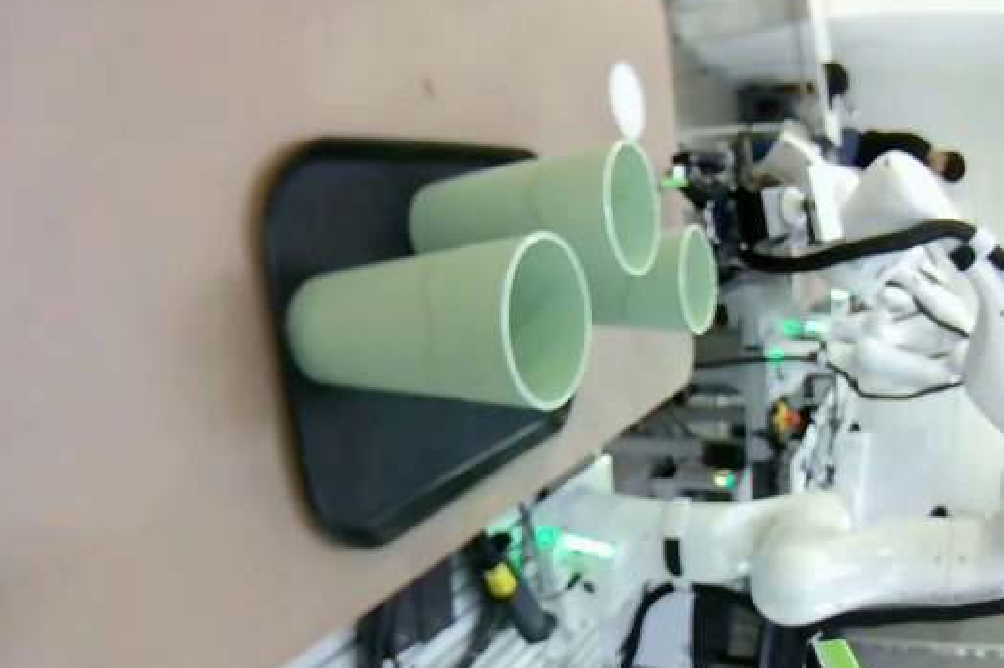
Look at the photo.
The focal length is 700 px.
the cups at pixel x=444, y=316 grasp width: 7.3cm
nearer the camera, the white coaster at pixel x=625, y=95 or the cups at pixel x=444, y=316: The cups
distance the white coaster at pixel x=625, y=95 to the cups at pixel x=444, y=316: 59.8cm
